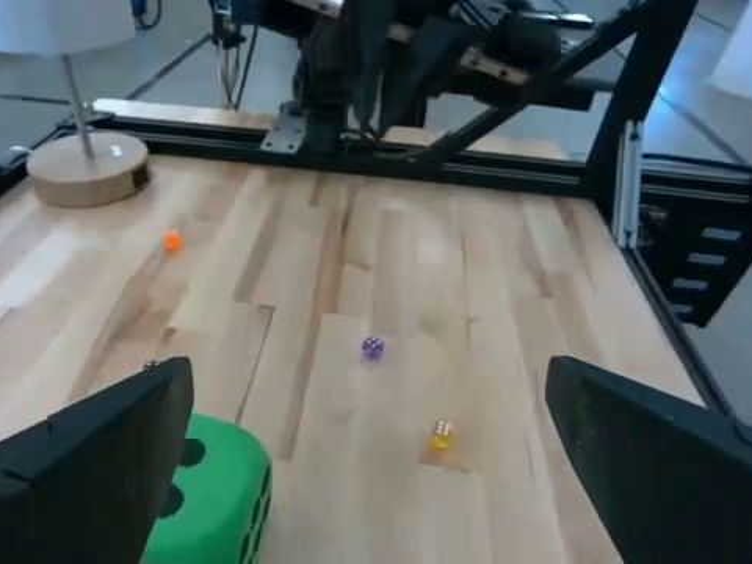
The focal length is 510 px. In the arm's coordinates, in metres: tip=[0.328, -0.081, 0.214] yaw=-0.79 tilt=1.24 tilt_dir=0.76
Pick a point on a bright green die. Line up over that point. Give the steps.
Bright green die: at (209, 525)
Going straight down, the gripper lands: below the image
Error right in the image ≈ -0.056 m
Error up in the image ≈ 0.039 m
Image right, in the arm's axes = (cos(yaw), sin(yaw)) = (cos(-0.79), sin(-0.79)) = (0.704, -0.710)
Image up, in the arm's axes = (-sin(yaw), cos(yaw)) = (0.710, 0.704)
Move = error right × image right + error up × image up = -0.056 × (0.704, -0.710) + 0.039 × (0.710, 0.704) = (-0.012, 0.067) m
New position = tip + move = (0.328, -0.081) + (-0.012, 0.067) = (0.316, -0.014) m
Distance to move = √((-0.012)² + 0.067²) = 0.068 m
Lined up before moving (within 0.02 m)? 0.068 ≥ 0.02, so no
